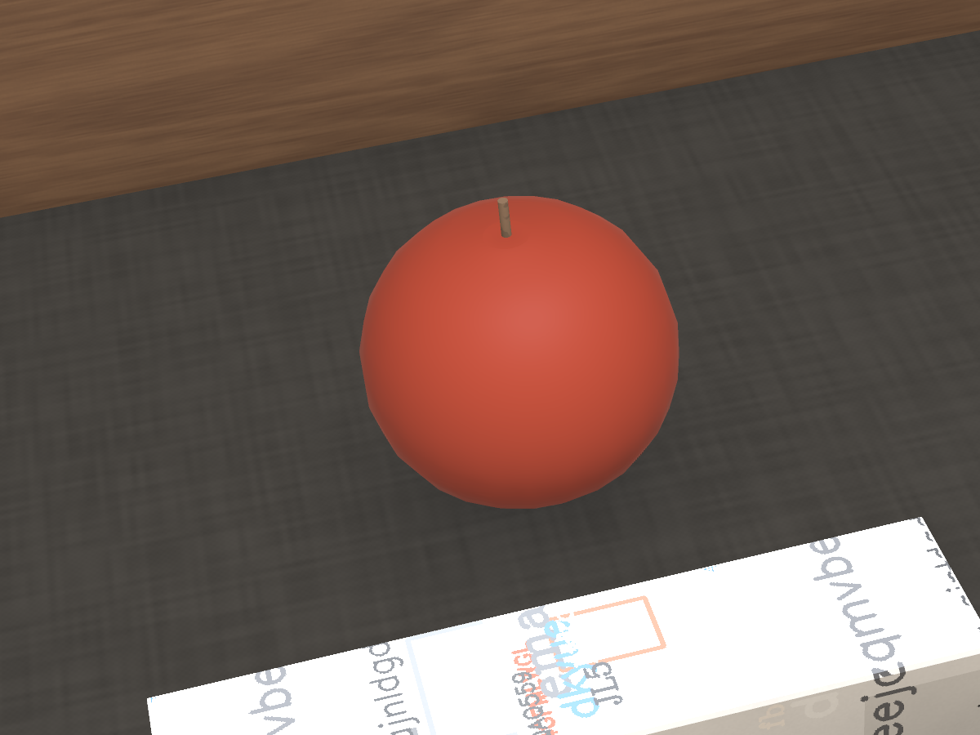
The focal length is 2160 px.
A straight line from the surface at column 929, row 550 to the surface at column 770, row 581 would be 1.4 inches long.
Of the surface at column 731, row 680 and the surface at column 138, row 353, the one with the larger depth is the surface at column 138, row 353.
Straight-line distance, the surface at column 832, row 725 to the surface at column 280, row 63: 12.1 inches.
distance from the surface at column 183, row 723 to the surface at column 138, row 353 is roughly 7.2 inches
